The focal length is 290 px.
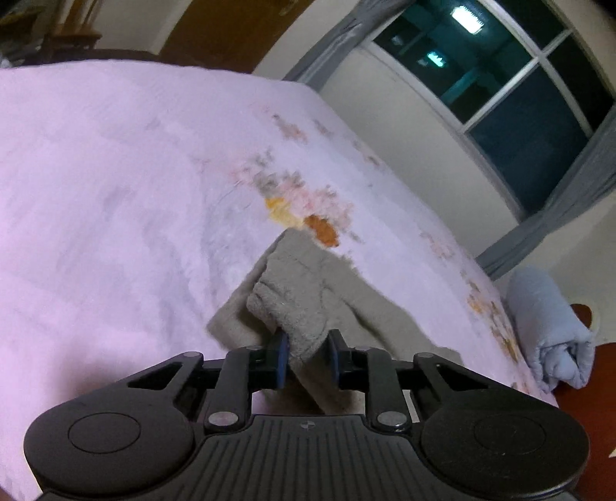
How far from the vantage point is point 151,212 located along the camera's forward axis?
209mm

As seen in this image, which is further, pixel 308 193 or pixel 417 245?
pixel 417 245

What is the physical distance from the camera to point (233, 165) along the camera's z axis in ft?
1.12

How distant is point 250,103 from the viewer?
0.53 meters

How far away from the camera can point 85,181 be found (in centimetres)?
17.3

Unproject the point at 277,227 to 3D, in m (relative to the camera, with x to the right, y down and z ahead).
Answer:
(-0.036, -0.043, 0.323)

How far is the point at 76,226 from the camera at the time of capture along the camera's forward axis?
0.493 feet

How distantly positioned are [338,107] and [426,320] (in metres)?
1.50

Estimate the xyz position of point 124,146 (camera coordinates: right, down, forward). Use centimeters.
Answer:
(-18.1, -11.8, 22.5)

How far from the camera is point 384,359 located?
95 millimetres

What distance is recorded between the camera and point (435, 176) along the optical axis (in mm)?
1590

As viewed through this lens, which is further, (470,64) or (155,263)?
(470,64)

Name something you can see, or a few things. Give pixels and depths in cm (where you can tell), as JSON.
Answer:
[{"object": "grey-beige fleece pants", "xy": [296, 304]}, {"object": "rolled light-blue blanket", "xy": [546, 328], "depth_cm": 84.3}, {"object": "pale pink flower-printed bedspread", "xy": [115, 185], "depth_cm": 19.5}]

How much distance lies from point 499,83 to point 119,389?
2.08 metres

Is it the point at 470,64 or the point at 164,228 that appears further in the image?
the point at 470,64

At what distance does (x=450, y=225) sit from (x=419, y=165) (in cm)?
44.1

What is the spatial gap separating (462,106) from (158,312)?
6.255ft

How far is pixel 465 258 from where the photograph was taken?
1085 millimetres
